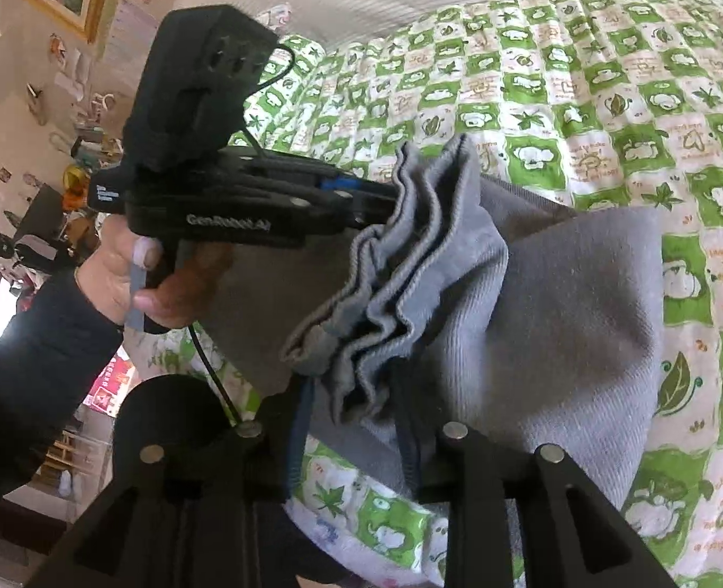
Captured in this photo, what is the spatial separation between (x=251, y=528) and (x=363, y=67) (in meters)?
0.456

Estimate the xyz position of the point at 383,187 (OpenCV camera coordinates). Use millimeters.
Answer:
(12, -58, 172)

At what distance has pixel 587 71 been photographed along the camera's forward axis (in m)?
0.172

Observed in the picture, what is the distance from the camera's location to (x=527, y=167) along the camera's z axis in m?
0.179

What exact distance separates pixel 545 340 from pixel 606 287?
31 millimetres

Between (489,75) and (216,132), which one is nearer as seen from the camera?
(216,132)

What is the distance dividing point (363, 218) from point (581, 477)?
0.127 metres

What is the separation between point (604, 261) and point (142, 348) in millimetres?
661

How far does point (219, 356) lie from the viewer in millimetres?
264

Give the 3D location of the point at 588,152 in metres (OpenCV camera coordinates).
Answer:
(0.146, -0.089, 0.157)

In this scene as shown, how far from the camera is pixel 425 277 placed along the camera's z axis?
104 millimetres

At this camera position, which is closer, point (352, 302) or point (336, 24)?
point (352, 302)

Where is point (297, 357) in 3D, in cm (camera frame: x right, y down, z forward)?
(-2.0, 2.1, 10.2)

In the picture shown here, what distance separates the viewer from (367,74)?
339mm

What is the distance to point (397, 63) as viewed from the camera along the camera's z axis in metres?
0.316

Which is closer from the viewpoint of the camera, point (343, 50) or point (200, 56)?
point (200, 56)

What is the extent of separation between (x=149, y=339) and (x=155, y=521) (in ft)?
1.867

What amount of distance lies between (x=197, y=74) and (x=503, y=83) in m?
0.238

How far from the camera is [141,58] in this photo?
2.803 feet

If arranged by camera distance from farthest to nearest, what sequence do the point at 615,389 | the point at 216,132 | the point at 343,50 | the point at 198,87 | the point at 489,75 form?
1. the point at 343,50
2. the point at 489,75
3. the point at 216,132
4. the point at 198,87
5. the point at 615,389

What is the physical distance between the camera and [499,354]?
0.375 feet

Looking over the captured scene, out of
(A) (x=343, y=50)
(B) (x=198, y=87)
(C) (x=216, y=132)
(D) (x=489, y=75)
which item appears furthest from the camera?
(A) (x=343, y=50)

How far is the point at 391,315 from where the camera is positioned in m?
0.105
